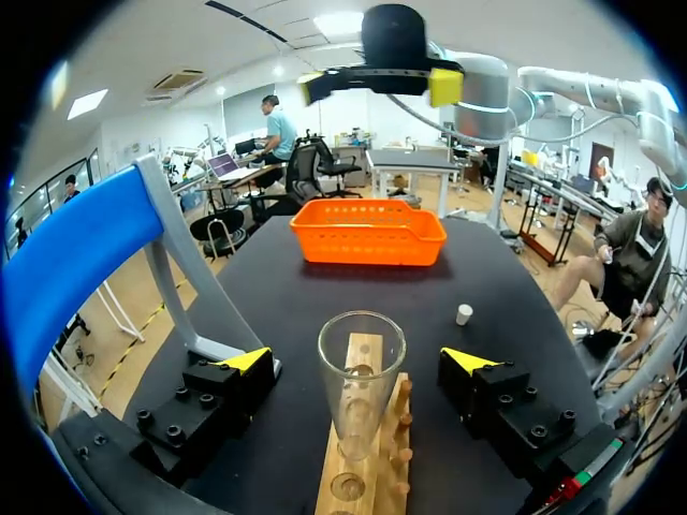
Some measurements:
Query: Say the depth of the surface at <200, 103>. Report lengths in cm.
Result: 348.0
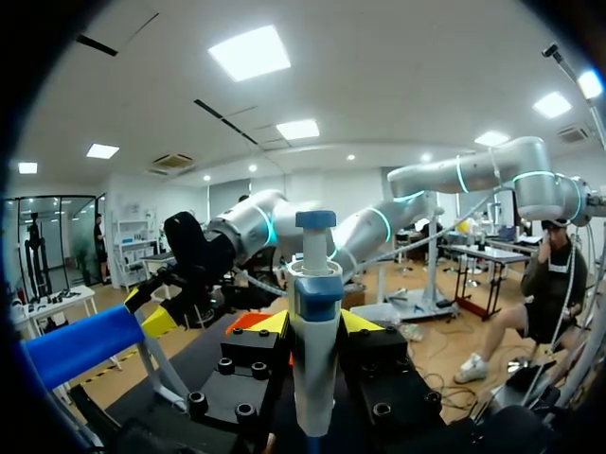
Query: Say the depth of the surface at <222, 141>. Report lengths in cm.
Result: 293.3
